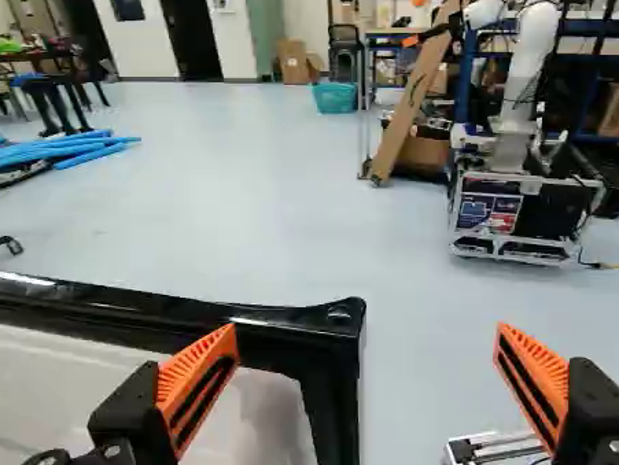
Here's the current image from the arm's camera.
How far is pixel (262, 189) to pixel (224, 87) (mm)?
The distance is about 4690 millimetres.

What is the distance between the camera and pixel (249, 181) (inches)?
Estimated at 99.3 inches.

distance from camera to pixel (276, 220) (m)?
Pixel (276, 220) sits about 1.983 metres away.

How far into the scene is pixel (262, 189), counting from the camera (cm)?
Depth: 237.9 centimetres.

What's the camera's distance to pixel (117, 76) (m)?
It's 7.167 metres away.

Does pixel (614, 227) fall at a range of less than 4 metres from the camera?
yes

